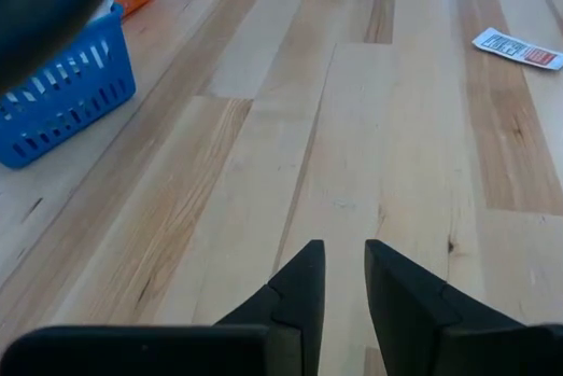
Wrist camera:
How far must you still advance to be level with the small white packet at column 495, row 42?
~7.8 in
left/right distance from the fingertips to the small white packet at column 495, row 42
Right by 5.1 in
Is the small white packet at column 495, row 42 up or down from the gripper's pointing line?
Up
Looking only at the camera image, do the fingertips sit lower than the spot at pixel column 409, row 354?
No
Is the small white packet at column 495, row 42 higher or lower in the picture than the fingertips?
Higher
